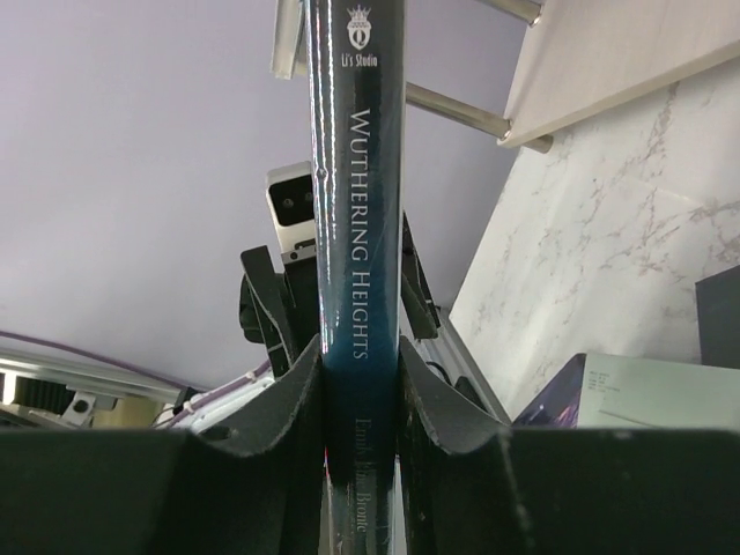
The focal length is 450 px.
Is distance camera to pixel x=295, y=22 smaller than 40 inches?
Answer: yep
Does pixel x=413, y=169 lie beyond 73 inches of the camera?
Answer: nope
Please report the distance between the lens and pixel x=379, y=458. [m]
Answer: It's about 0.117 metres away.
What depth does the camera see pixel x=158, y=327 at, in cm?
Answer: It's about 81.7 centimetres away.
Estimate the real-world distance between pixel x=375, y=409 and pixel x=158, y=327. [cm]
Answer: Estimated: 80.3 centimetres.
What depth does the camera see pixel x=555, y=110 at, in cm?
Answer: That's 49.8 centimetres.
